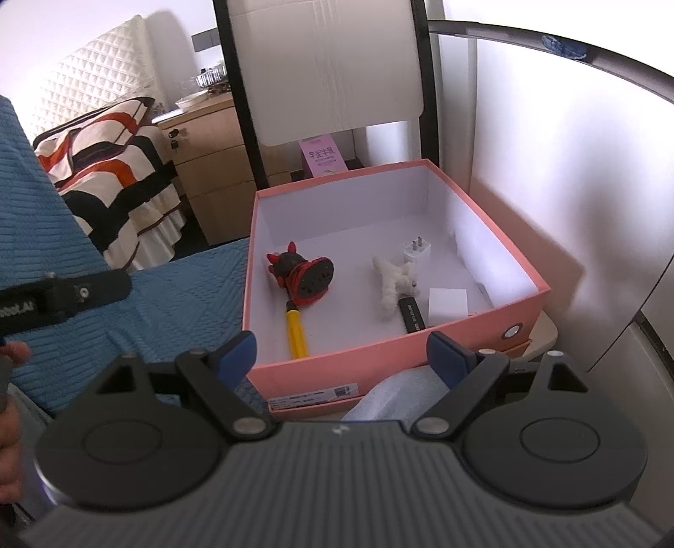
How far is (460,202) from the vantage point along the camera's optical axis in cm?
43.5

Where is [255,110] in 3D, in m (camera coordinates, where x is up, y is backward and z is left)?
(0.240, -0.444, 0.141)

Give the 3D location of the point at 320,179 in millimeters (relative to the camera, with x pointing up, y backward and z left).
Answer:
(137, -513, 41)

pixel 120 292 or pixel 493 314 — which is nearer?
pixel 120 292

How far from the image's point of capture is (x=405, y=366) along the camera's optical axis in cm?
28.2

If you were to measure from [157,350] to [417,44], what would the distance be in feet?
2.179

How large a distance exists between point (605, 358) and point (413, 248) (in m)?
0.319

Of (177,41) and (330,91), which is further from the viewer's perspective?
(177,41)

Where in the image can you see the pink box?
[485, 311]

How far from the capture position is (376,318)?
0.421 m

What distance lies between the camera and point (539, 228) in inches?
14.42

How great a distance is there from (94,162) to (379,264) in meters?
0.978

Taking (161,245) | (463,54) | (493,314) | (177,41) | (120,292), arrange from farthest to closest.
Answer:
(177,41), (161,245), (463,54), (493,314), (120,292)

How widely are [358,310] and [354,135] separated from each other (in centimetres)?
122.6

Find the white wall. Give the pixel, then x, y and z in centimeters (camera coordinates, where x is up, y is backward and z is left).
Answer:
(568, 177), at (9.7, -28.6, -26.0)

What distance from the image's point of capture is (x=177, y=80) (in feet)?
3.531

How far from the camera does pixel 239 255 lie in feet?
1.825

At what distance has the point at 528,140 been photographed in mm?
333

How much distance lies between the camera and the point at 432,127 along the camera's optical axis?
0.523 metres
